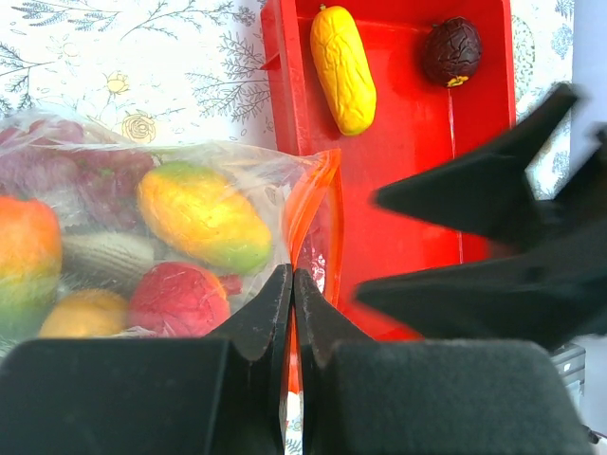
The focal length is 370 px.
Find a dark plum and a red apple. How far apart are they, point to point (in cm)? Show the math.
Dark plum: pixel (452, 49), depth ≈ 40.4 cm
Red apple: pixel (178, 299), depth ≈ 22.7 cm
Gap across the image ≈ 34.3 cm
Depth gap = 40.4 − 22.7 = 17.7 cm
Total distance = √(gap across the image² + depth gap²) = √(34.3² + 17.7²) = 38.6 cm
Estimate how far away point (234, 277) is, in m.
0.274
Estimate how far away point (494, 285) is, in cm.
14.7
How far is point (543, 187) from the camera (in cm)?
60.0
